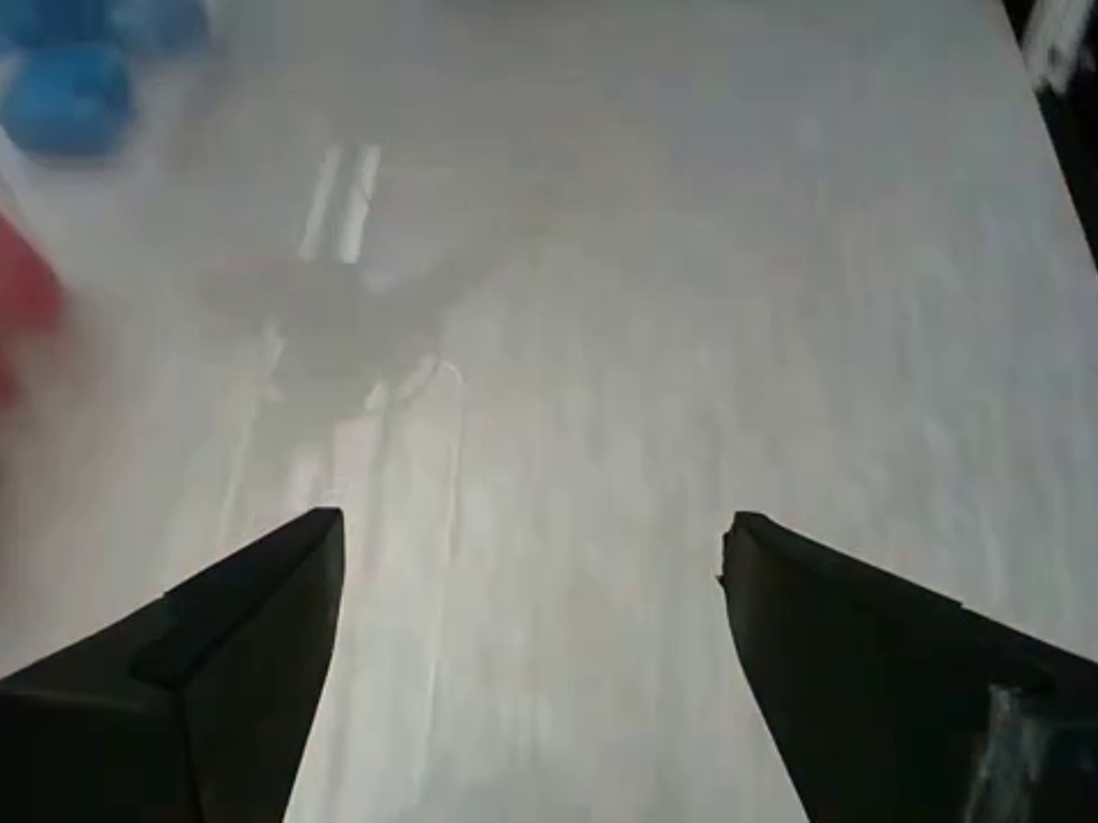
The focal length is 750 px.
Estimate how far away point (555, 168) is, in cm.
41.7
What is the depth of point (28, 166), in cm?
43.6
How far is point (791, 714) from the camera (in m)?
0.09
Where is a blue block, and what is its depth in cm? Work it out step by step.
Location: (65, 111)
Opposite edges: (65, 49), (65, 154)
Size in pixels = 154 − 49 = 105 px
Real size ≈ 6.0 cm
Depth = focal length × real size / size in pixels = 750 × 6.0 / 105 = 42.9 cm
